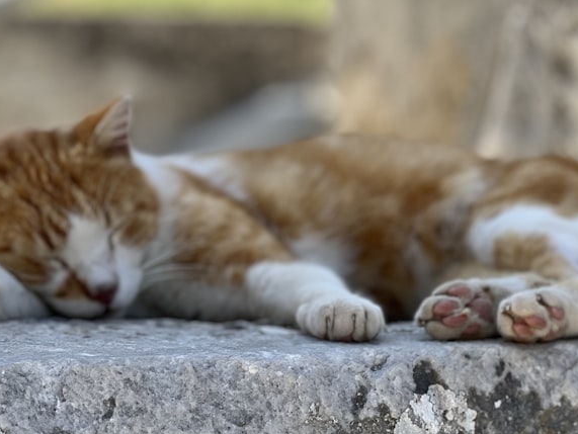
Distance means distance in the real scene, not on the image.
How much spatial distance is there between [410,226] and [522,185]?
250 mm

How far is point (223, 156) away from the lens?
2.85 m

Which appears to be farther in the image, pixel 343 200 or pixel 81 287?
pixel 343 200

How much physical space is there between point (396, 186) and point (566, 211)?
414mm

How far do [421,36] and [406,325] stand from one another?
238 centimetres

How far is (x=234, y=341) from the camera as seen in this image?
1.90 metres

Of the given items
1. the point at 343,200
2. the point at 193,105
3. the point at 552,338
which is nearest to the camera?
the point at 552,338

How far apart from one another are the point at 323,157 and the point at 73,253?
71 centimetres

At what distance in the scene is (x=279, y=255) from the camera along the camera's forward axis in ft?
8.06

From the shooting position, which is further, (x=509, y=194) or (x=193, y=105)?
(x=193, y=105)

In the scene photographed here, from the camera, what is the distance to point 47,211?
7.61 feet

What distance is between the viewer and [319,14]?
7861mm

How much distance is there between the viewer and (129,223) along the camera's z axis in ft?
7.94

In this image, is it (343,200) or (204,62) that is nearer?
(343,200)

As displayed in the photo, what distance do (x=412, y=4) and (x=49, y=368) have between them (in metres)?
2.98

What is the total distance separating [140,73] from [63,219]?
188 inches

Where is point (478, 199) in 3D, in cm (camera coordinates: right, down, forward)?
(39, -4, 259)

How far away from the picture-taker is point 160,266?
2456 mm

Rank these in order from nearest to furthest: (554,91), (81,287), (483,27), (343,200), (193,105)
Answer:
1. (81,287)
2. (343,200)
3. (554,91)
4. (483,27)
5. (193,105)

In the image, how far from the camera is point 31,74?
6.80m

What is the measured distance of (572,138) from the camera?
3499 mm

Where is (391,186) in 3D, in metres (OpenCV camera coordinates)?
(0.22, -0.07, 2.71)

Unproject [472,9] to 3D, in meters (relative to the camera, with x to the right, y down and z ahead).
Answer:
(0.60, -0.68, 4.13)
